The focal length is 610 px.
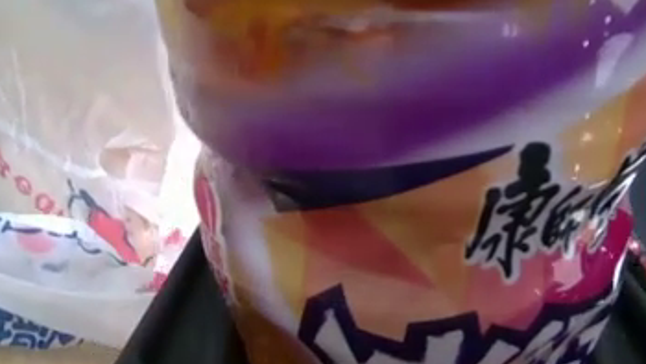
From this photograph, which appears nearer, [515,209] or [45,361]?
[515,209]

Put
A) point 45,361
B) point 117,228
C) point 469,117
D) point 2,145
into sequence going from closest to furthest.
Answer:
point 469,117 < point 45,361 < point 2,145 < point 117,228

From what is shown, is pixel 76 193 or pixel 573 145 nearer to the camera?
pixel 573 145

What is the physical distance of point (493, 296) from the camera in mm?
68

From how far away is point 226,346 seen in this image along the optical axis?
0.082 m

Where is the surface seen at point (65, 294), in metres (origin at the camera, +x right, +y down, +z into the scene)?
(-0.094, 0.042, 0.220)

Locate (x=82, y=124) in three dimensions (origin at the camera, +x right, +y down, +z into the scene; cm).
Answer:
(-16.2, -3.8, 41.1)

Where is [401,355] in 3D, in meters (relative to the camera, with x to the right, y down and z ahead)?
(0.009, 0.021, 0.071)

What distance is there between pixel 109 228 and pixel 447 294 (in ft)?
1.090

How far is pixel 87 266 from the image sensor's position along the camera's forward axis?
22.2 cm

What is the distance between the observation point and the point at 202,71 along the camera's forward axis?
0.064 metres

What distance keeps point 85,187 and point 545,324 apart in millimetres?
347

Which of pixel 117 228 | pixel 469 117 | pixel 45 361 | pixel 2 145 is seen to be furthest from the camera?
pixel 117 228

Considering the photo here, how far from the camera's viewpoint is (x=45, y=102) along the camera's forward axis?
38.0 centimetres

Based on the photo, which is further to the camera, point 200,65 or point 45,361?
point 45,361

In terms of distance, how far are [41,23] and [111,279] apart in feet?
0.744

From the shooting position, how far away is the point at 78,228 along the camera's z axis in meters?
0.218

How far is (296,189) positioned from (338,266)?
1.0 centimetres

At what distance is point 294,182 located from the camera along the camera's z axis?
0.064m

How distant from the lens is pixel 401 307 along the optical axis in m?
0.068

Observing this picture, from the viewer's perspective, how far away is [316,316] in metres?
0.071

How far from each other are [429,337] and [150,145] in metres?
0.384
